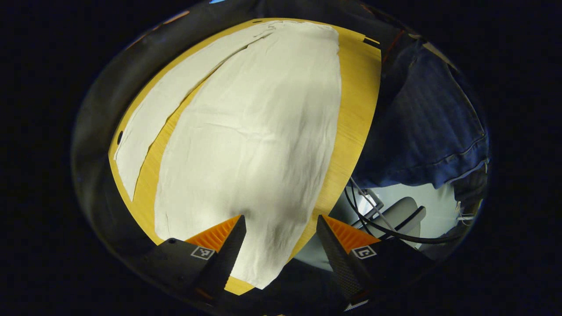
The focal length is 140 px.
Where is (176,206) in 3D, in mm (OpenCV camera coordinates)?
(-156, 79, 158)

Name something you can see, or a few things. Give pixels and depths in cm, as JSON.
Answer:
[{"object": "wooden table", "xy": [358, 105], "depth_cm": 16.0}]

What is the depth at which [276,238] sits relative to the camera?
142 millimetres

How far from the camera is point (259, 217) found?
14.8cm

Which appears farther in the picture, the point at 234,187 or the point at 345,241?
the point at 234,187

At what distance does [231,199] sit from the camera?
0.505 feet

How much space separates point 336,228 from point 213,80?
0.997 feet

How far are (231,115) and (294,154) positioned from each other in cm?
10.3

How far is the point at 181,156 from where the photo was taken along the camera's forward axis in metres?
0.168

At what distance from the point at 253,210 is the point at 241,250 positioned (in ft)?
0.231

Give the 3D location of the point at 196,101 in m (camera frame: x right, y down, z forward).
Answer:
(-0.138, -0.111, 0.182)

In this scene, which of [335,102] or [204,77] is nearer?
[335,102]

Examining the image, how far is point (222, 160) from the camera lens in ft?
0.534

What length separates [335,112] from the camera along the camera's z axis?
16.0 centimetres

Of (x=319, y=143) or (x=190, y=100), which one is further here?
(x=190, y=100)

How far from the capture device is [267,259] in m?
0.137

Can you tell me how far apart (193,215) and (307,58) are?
35.0cm

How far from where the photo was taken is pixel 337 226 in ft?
0.367
